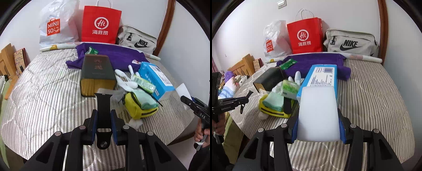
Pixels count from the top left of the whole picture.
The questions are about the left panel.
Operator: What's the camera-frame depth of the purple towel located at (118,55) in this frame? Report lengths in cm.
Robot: It's about 39.6 cm away.
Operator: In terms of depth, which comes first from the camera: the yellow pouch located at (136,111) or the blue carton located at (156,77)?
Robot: The closer one is the yellow pouch.
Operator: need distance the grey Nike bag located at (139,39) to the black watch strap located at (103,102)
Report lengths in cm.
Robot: 54.4 cm or so.
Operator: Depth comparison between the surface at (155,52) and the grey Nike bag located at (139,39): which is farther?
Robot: I'd go with the surface at (155,52).
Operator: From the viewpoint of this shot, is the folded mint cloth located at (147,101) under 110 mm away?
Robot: No
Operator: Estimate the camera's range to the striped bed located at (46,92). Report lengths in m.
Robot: It's 0.187 m away.
